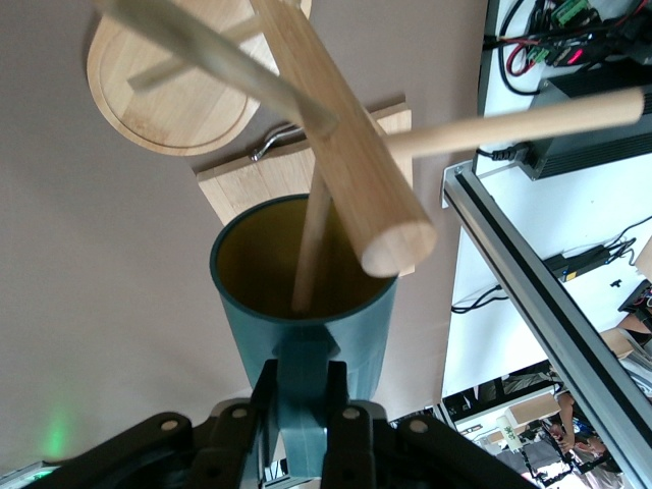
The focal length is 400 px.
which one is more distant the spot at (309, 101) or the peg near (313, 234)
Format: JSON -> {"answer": "peg near (313, 234)"}
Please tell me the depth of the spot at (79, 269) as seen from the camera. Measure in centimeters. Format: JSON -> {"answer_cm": 47.6}
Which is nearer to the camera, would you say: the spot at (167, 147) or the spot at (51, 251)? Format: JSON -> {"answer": "spot at (167, 147)"}
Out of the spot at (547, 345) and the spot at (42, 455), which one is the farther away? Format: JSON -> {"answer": "spot at (42, 455)"}
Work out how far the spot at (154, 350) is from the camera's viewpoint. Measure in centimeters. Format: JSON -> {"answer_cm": 66.4}
